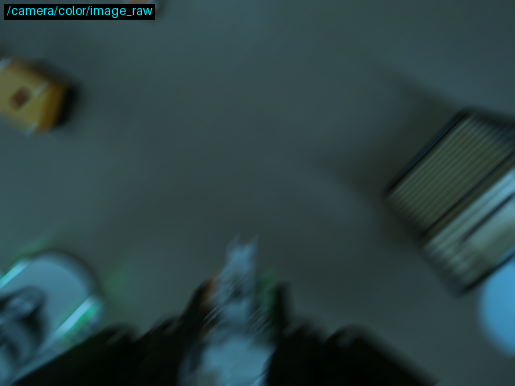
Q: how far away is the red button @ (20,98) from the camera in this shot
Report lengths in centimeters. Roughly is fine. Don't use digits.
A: Forty-five centimetres.
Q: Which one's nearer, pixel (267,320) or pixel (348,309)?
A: Pixel (267,320).
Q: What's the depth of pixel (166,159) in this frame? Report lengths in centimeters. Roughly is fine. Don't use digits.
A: Fifty-two centimetres.
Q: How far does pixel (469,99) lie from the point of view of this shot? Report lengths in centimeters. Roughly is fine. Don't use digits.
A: Forty-three centimetres.
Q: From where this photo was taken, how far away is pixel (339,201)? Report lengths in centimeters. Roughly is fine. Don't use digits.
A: Fifty-one centimetres.
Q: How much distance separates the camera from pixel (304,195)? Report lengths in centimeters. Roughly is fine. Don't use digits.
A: Fifty-one centimetres.
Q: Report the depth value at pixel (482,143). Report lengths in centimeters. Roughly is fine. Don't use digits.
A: Thirty-seven centimetres.
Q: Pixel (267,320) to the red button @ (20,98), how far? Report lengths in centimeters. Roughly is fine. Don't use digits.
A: Fifty-one centimetres.
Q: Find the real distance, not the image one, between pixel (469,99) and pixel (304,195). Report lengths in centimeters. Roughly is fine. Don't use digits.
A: Twenty-seven centimetres.
